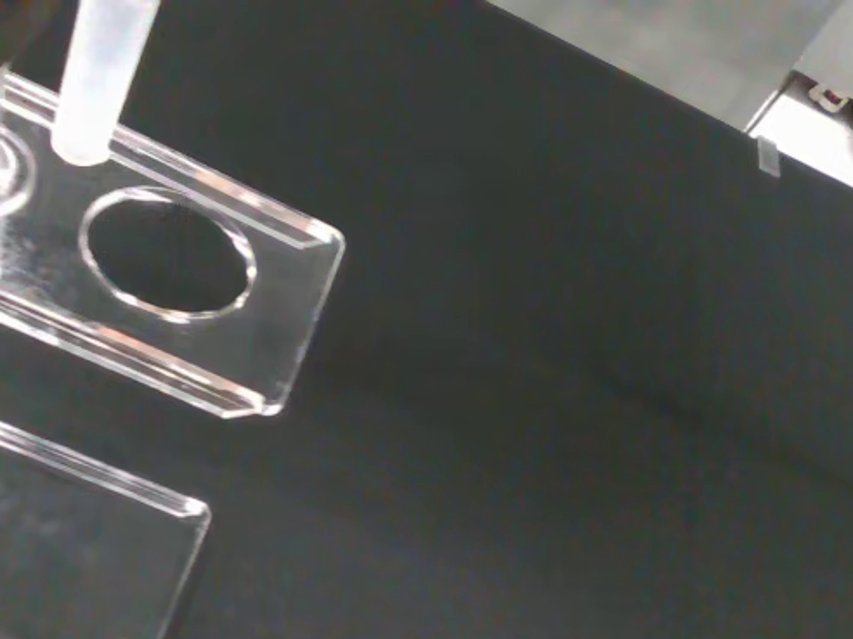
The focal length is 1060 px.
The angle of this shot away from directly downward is 47 degrees.
